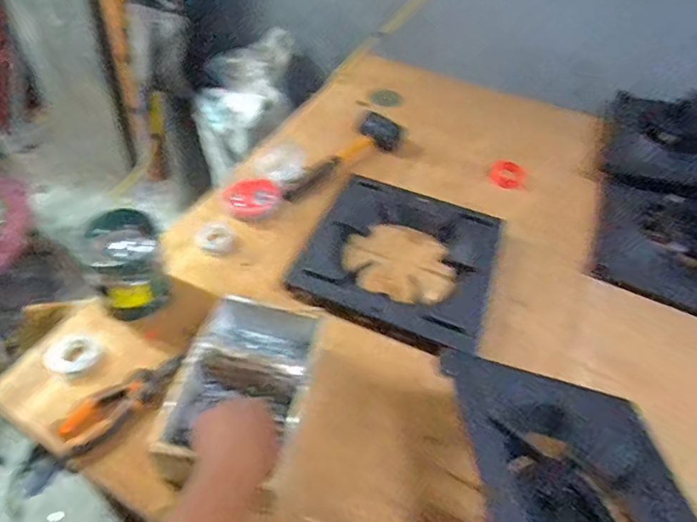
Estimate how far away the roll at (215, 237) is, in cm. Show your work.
Endpoints: (194, 239), (236, 239)
Actual span ≈ 7.4 cm
Span in the image = 236 - 194 = 42 px
Focal length ≈ 500 px
Distance = focal length * actual span / span in the image = 500 * 7.4 / 42 = 88.1 cm
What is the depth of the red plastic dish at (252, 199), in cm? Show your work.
Endpoints: (222, 198), (282, 198)
Actual span ≈ 11.6 cm
Span in the image = 282 - 222 = 60 px
Distance = focal length * actual span / span in the image = 500 * 11.6 / 60 = 96.7 cm
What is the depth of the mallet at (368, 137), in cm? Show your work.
Endpoints: (289, 202), (385, 116)
Actual span ≈ 28.5 cm
Span in the image = sqrt((385 - 289)^2 + (202 - 116)^2) = 129 px
Distance = focal length * actual span / span in the image = 500 * 28.5 / 129 = 110.5 cm
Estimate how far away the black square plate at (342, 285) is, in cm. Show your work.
Endpoints: (301, 247), (487, 306)
Actual span ≈ 33.8 cm
Span in the image = sqrt((487 - 301)^2 + (306 - 247)^2) = 195 px
Distance = focal length * actual span / span in the image = 500 * 33.8 / 195 = 86.7 cm
